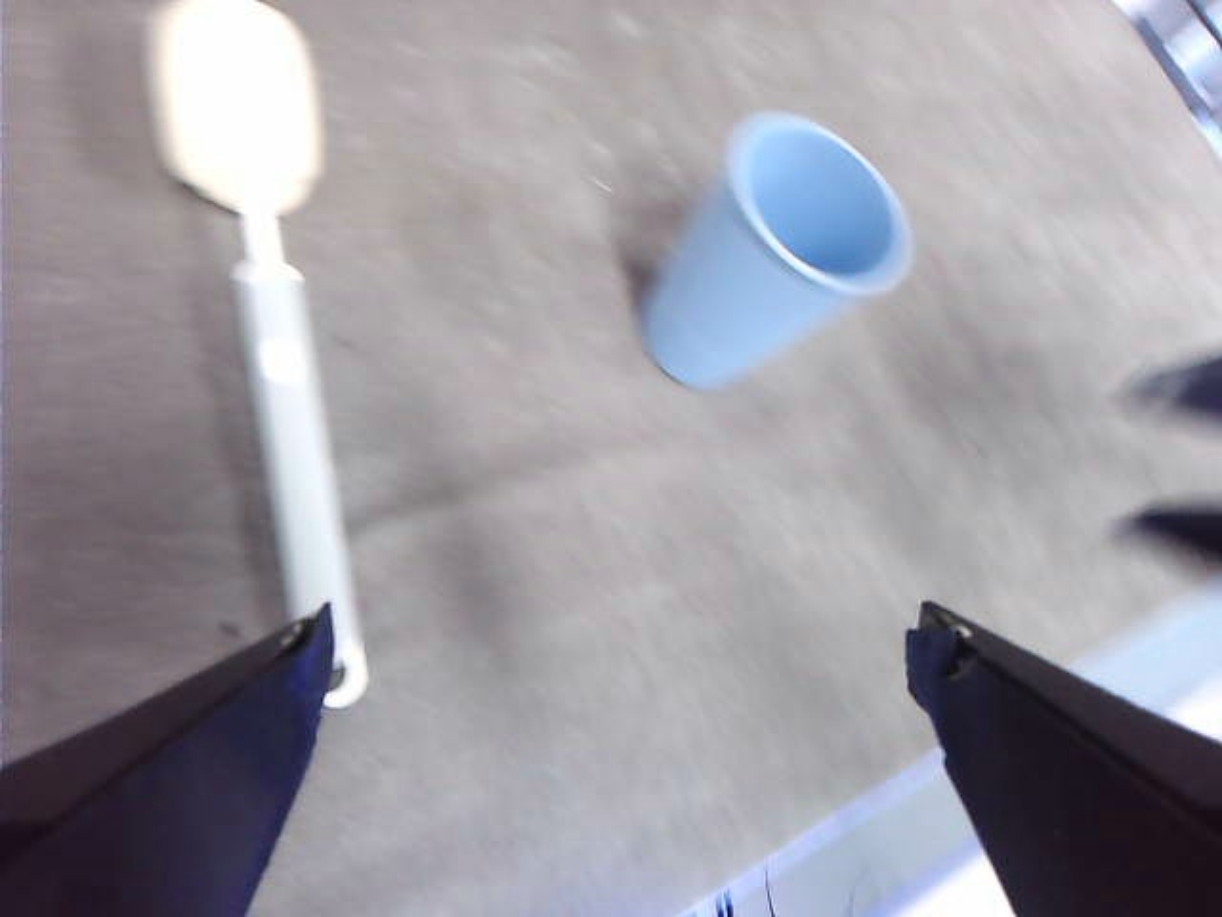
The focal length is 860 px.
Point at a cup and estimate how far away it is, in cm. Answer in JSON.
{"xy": [764, 256], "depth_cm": 33.5}
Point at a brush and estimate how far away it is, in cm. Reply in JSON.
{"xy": [287, 438], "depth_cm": 30.7}
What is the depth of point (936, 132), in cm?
62.4
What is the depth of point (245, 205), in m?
0.34
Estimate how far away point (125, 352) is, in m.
0.31
